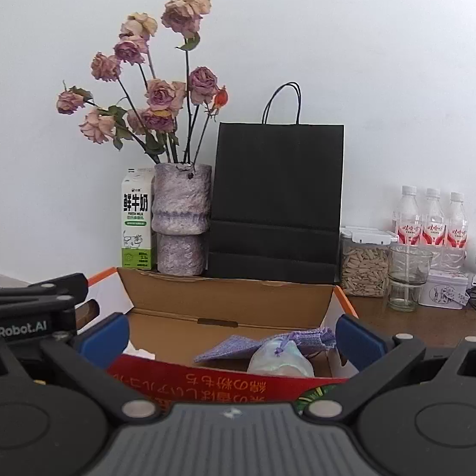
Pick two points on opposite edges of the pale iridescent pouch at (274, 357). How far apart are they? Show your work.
Actual span ≈ 4.9 cm
Opposite edges: (252, 356), (307, 359)
Span in the image = √((307 - 252)² + (359 - 356)²) = 55 px
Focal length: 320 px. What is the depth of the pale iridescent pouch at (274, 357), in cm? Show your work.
Depth = focal length × actual span / span in the image = 320 × 4.9 / 55 = 28.5 cm
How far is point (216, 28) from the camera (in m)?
0.679
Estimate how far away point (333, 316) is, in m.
0.397
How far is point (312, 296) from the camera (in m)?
0.433
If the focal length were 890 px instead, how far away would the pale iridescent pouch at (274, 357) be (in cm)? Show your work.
Depth = focal length × actual span / span in the image = 890 × 4.9 / 55 = 79.3 cm
